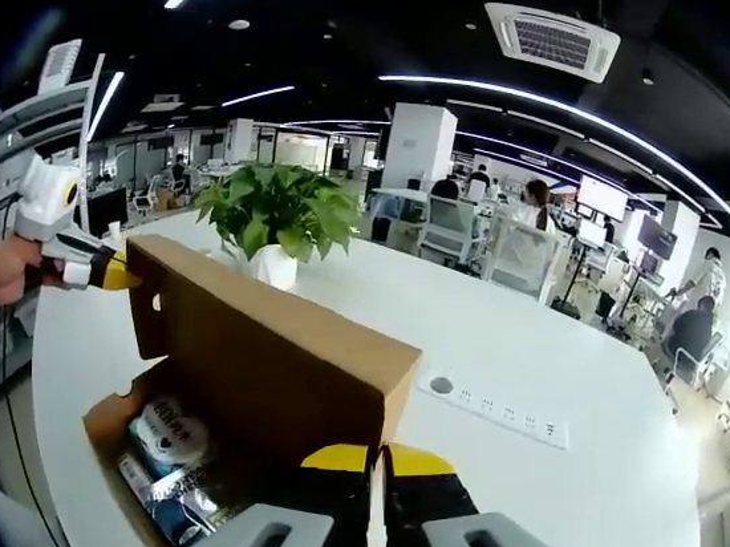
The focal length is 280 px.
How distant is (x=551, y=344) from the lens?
0.591 metres

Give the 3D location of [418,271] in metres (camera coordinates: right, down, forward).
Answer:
(0.175, -0.008, 0.902)

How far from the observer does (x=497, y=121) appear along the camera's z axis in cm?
488.4

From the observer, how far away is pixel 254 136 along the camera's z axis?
585.0 cm

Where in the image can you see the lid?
(259,353)

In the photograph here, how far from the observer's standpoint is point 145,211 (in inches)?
135.78

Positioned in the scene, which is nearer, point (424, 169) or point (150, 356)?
point (150, 356)

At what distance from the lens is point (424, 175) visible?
4931mm

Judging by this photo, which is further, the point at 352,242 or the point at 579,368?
the point at 352,242

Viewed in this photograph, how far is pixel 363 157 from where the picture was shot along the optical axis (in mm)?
6031

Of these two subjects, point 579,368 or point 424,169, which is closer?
point 579,368

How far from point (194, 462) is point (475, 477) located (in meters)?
0.332

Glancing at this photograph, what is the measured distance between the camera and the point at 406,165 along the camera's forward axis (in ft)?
16.359

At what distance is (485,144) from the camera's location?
5815 millimetres

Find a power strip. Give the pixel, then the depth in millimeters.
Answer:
[495, 412], 375 millimeters

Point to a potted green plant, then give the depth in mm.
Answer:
(280, 214), 552 mm

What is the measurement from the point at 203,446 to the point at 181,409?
59 mm

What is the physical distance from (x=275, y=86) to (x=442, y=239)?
4544mm

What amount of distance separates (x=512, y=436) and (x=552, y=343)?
0.384 meters

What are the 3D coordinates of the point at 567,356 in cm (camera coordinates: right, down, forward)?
(50.8, 19.1, 54.4)
